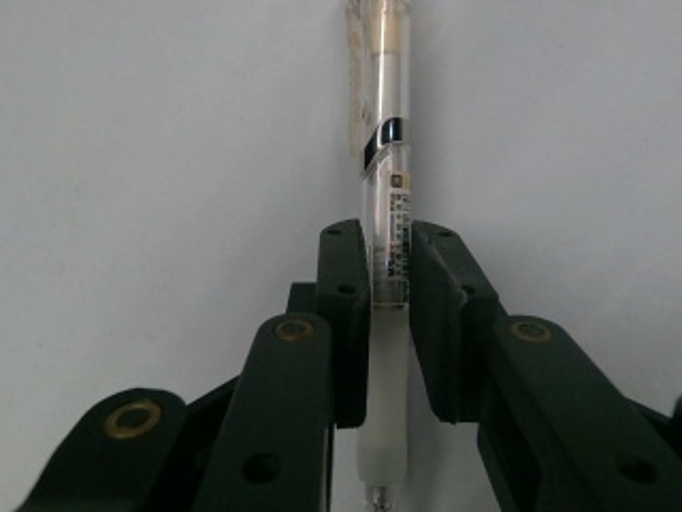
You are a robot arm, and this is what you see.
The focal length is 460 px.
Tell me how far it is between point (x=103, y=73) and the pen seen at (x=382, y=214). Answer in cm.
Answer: 11.1 centimetres
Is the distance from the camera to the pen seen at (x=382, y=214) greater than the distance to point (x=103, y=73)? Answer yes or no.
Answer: no
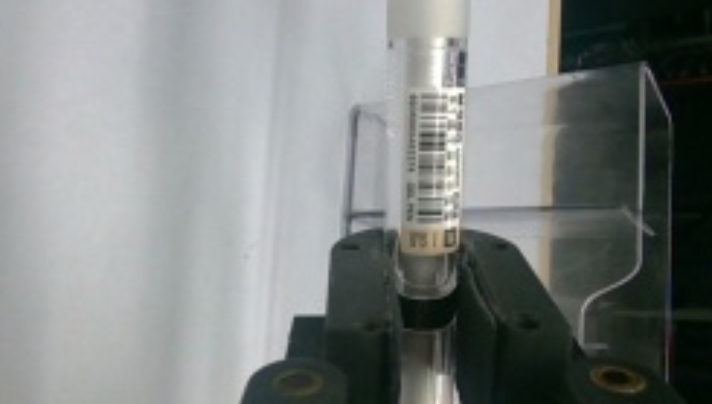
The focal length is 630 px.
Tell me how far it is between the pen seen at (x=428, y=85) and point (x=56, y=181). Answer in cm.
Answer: 9.6 centimetres
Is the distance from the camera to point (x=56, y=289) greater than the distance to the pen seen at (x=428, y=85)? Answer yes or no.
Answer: yes
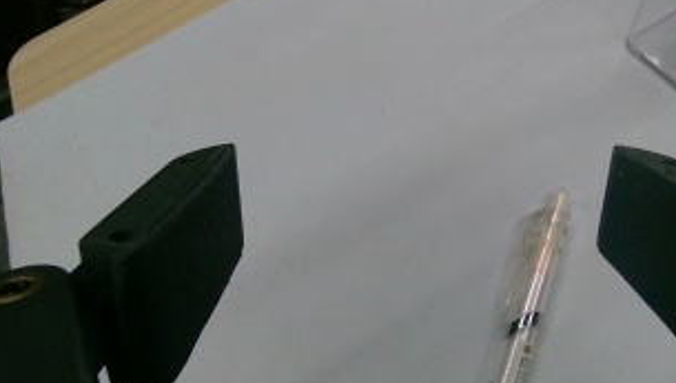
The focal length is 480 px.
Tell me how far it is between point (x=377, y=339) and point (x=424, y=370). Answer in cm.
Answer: 2.2 centimetres
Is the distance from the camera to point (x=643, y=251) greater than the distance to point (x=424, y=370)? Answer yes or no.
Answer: no
